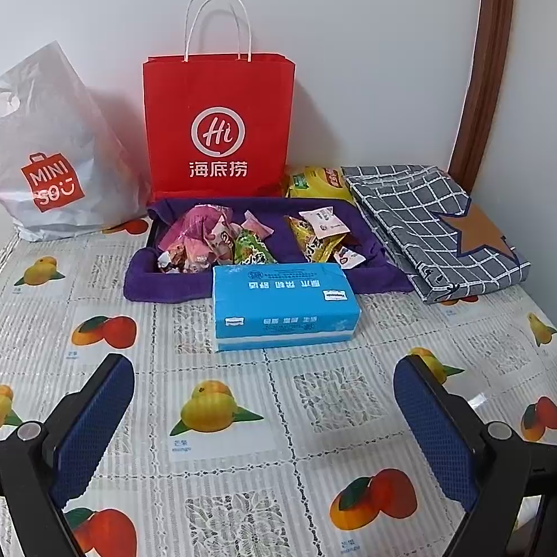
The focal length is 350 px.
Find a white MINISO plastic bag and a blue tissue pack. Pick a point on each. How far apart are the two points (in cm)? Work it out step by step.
White MINISO plastic bag: pixel (49, 164), depth ≈ 44.6 cm
Blue tissue pack: pixel (285, 306), depth ≈ 35.8 cm
Difference across the image ≈ 40.1 cm
Depth difference = 44.6 - 35.8 = 8.8 cm
Straight-line distance = sqrt(difference across the image^2 + depth difference^2) = sqrt(40.1^2 + 8.8^2) = 41.1 cm
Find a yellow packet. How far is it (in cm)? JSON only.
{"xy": [319, 184], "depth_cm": 64.3}
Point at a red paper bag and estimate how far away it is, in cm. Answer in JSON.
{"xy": [219, 130], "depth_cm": 52.0}
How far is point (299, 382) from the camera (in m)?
0.35
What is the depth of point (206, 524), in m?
0.22
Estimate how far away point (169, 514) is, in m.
0.23
